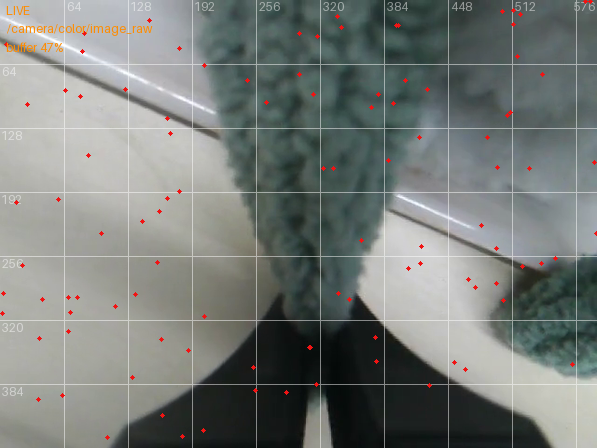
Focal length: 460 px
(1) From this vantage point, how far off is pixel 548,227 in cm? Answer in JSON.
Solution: {"answer_cm": 15.1}
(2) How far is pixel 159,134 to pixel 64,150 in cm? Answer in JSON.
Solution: {"answer_cm": 2.6}
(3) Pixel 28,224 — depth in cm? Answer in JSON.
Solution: {"answer_cm": 13.0}
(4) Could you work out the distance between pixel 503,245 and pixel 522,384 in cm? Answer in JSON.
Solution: {"answer_cm": 4.8}
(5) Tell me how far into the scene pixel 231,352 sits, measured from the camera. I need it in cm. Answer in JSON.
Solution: {"answer_cm": 14.2}
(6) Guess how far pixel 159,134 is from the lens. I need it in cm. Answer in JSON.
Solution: {"answer_cm": 13.5}
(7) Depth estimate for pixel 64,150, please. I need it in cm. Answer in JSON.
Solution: {"answer_cm": 13.1}
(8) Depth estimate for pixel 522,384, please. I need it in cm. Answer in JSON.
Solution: {"answer_cm": 15.7}
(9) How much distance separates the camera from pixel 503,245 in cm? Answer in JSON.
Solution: {"answer_cm": 15.1}
